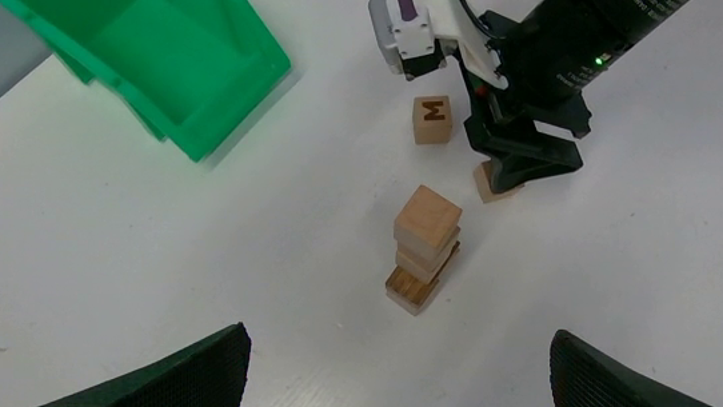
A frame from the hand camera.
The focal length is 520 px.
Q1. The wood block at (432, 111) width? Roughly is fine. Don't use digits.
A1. three centimetres

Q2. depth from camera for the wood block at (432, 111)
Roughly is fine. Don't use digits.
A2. forty-four centimetres

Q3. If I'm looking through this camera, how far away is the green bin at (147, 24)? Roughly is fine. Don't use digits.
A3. forty-seven centimetres

